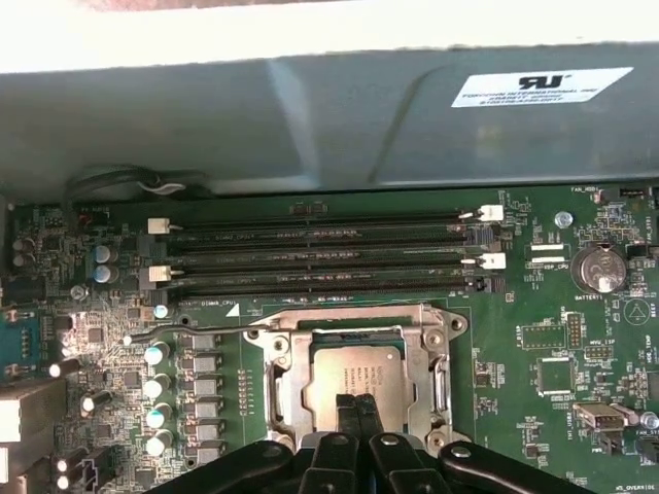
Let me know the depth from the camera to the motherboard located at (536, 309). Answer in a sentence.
Its depth is about 18.8 centimetres.

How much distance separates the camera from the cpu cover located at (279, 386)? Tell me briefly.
18.2 centimetres.

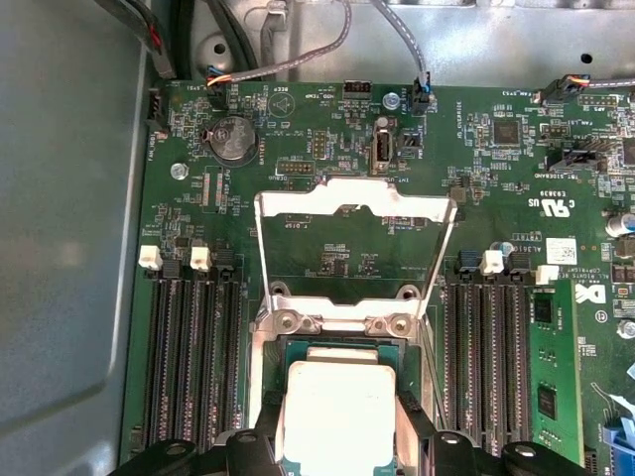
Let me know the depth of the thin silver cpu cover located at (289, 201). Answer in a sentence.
Its depth is about 11.7 centimetres.

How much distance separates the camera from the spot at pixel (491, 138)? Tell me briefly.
17.6 centimetres.

